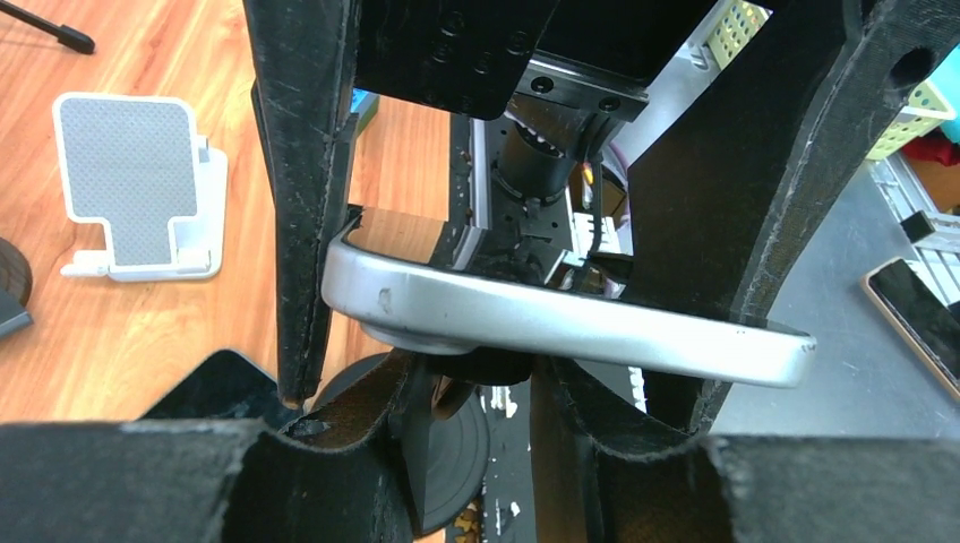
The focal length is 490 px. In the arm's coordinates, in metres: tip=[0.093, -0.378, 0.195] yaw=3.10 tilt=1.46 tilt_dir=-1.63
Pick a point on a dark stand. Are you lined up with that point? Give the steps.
Dark stand: pixel (68, 36)
Where the gripper would land if lowered vertically: (421, 461)
Error right in the picture ≈ -0.301 m
Error up in the picture ≈ 0.293 m
Picture right, in the arm's axes = (cos(yaw), sin(yaw)) = (cos(3.10), sin(3.10)) = (-0.999, 0.042)
Picture up, in the arm's axes = (-sin(yaw), cos(yaw)) = (-0.042, -0.999)
Move = error right × picture right + error up × picture up = -0.301 × (-0.999, 0.042) + 0.293 × (-0.042, -0.999) = (0.288, -0.305) m
New position = tip + move = (0.093, -0.378) + (0.288, -0.305) = (0.381, -0.683) m
Distance to move = √(0.288² + (-0.305)²) = 0.419 m
Lined up (within 0.02 m)? 0.419 ≥ 0.02, so no
